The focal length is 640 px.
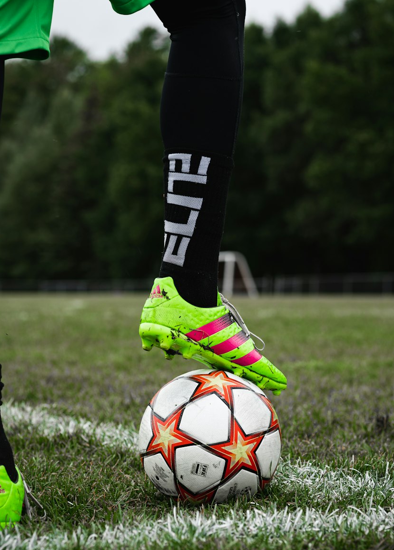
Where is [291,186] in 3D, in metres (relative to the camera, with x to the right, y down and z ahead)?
(5.42, -5.06, 36.76)

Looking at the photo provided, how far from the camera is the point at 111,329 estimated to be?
26.7ft

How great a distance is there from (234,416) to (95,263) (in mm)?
44330

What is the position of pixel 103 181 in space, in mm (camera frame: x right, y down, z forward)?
(-6664, -6625, 45896)

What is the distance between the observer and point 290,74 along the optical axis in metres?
35.5

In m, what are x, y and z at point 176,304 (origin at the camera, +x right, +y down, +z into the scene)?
(-0.07, 0.09, 2.02)

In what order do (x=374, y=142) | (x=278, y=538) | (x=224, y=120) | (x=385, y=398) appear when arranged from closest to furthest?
(x=278, y=538)
(x=224, y=120)
(x=385, y=398)
(x=374, y=142)

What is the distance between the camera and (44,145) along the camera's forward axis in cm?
4515

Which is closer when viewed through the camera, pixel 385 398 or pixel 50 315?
pixel 385 398

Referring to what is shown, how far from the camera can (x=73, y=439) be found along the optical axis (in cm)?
263

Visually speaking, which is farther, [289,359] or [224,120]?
[289,359]

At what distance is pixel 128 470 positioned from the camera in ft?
7.41

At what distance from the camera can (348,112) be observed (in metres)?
32.0

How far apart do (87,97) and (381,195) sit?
27.2m

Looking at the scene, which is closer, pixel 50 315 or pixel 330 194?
pixel 50 315

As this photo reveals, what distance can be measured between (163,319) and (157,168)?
38.0 meters

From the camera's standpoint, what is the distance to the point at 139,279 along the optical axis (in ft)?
144

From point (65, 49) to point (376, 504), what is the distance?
198 ft

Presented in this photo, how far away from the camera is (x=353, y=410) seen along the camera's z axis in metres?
3.22

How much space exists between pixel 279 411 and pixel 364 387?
92cm

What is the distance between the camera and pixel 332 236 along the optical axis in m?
33.6

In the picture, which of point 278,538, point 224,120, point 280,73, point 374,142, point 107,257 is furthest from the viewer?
point 107,257

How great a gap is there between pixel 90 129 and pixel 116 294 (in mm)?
13266
